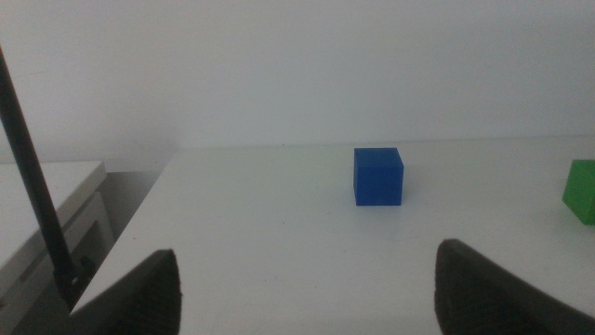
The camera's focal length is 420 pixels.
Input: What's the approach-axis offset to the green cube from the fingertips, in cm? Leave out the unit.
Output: 28.9
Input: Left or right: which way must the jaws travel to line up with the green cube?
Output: right
